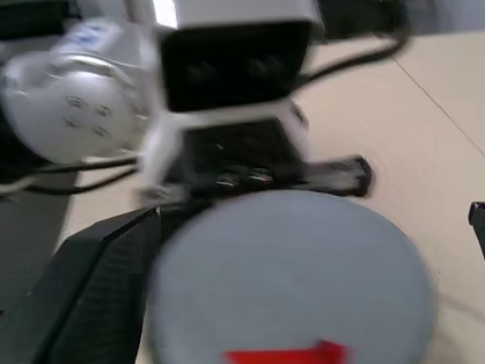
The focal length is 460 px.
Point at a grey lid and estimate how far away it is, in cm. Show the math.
Position in the image: (273, 270)
Opposite edges: (151, 294), (428, 343)
Size in the image = √((428 − 151)² + (343 − 294)²) = 281 px
Real size ≈ 4.2 cm
Distance from the camera = focal length × real size ÷ size in the image = 460 × 4.2 ÷ 281 = 6.9 cm
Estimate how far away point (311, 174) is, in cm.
13.8
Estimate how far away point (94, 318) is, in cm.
6.5
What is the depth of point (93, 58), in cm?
19.5
